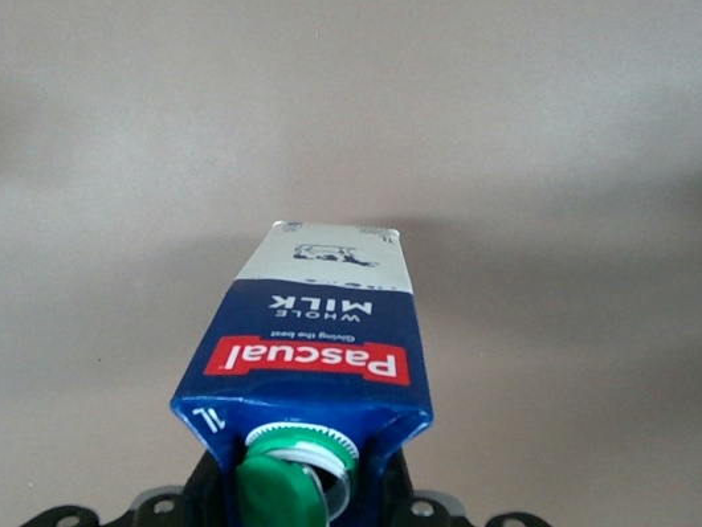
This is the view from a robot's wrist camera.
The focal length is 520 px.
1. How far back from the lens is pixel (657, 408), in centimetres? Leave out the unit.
47.9
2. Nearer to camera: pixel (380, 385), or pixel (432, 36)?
pixel (380, 385)
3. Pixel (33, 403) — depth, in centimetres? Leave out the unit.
47.5
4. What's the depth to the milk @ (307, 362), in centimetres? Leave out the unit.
14.0
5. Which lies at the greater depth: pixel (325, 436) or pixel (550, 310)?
pixel (550, 310)
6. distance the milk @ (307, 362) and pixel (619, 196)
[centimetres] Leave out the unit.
40.2
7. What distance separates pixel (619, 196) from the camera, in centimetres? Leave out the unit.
44.9
